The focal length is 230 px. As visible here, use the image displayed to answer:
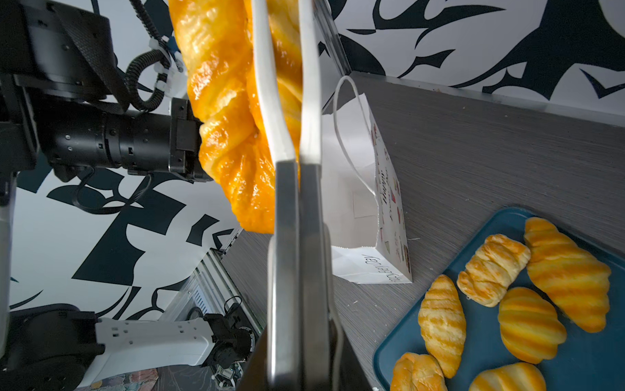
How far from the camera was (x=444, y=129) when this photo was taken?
547 mm

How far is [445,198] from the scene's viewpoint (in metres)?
0.489

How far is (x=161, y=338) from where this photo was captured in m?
0.362

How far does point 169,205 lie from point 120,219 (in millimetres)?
109

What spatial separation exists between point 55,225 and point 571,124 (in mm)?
1032

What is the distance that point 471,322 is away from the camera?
389mm

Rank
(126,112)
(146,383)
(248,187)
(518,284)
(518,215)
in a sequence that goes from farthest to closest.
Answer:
(146,383)
(518,215)
(518,284)
(126,112)
(248,187)

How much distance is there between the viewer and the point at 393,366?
414 millimetres

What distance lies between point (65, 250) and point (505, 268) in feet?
2.836

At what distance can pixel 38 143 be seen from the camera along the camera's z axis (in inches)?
7.24

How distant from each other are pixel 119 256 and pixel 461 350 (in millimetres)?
766

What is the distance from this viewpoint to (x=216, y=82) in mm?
107

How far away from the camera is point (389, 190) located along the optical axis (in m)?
0.382

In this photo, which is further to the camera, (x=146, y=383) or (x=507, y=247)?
(x=146, y=383)

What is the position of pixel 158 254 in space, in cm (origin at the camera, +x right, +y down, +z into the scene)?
(-44.8, 16.0, 64.7)

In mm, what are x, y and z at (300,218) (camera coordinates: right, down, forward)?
(-4, 7, 74)

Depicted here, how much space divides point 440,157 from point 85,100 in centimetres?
58.4

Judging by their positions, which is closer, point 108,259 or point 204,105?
point 204,105

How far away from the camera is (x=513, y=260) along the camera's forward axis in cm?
36.2

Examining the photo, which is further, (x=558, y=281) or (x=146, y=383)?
(x=146, y=383)

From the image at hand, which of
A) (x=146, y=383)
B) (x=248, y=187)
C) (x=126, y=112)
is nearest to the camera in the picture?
(x=248, y=187)

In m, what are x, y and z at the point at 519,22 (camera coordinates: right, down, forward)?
(0.355, -0.279, 0.416)

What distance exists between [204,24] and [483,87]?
648mm
